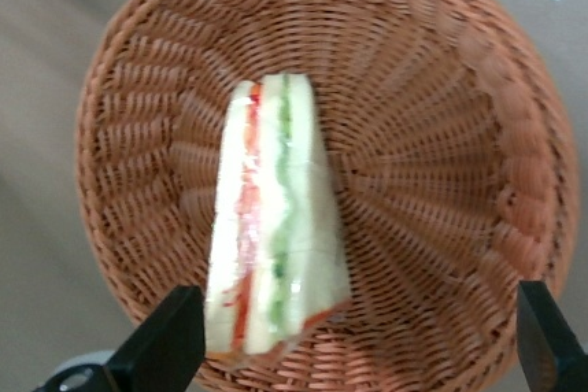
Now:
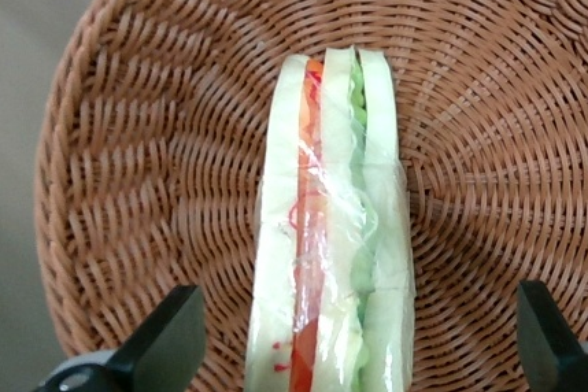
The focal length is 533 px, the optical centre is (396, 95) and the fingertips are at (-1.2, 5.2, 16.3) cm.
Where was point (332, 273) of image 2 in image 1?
[260, 244]
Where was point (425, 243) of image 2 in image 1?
[358, 208]
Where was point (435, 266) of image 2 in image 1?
[367, 224]
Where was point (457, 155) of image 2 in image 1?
[371, 144]
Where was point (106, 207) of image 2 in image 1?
[129, 201]
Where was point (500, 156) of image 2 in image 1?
[404, 142]
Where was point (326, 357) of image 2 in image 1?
[255, 296]
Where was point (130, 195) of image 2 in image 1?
[146, 190]
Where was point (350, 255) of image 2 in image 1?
[271, 231]
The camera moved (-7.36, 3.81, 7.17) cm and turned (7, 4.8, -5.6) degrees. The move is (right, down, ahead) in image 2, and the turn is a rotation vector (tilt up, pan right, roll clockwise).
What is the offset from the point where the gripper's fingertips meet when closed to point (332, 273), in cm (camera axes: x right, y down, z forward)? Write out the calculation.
Match in image 1: (260, 244)
Lens distortion: small
Corrected for the turn = (260, 244) rotated by (-7, -4.8, 5.6) degrees = (186, 305)
Shift in x = 186 - 332 = -146 px
Pixels from centre = 186 - 396 = -210 px
Depth = (focal length × move right - pixels from centre × move ahead) / shift = (533 × (-7.36) - (-210) × 7.17) / (-146) = (-3922.88 - (-1505.7)) / (-146) = -2417.18 / (-146) = 16.6 cm
Right of the camera = (x - centre x) × depth / focal length = (332 - 396) × 16.6 / 533 = -2.0 cm
Down from the camera = (y - centre y) × depth / focal length = (273 - 95) × 16.6 / 533 = 5.5 cm
Offset = (right, down, depth) - fingertips = (-2.0, 5.5, 16.6) - (-1.2, 5.2, 16.3) = (-0.8, 0.3, 0.3) cm
Would the fingertips close on that exact spot? yes
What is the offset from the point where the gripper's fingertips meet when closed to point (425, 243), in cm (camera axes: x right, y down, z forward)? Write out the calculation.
Match in image 1: (358, 208)
Lens distortion: small
Corrected for the turn = (358, 208) rotated by (-7, -4.8, 5.6) degrees = (296, 273)
Shift in x = 296 - 425 = -129 px
Pixels from centre = 296 - 396 = -100 px
Depth = (focal length × move right - pixels from centre × move ahead) / shift = (533 × (-7.36) - (-100) × 7.17) / (-129) = (-3922.88 - (-717)) / (-129) = -3205.88 / (-129) = 24.9 cm
Right of the camera = (x - centre x) × depth / focal length = (425 - 396) × 24.9 / 533 = 1.4 cm
Down from the camera = (y - centre y) × depth / focal length = (243 - 95) × 24.9 / 533 = 6.9 cm
Offset = (right, down, depth) - fingertips = (1.4, 6.9, 24.9) - (-1.2, 5.2, 16.3) = (2.6, 1.7, 8.6) cm
Would the fingertips close on that exact spot? no
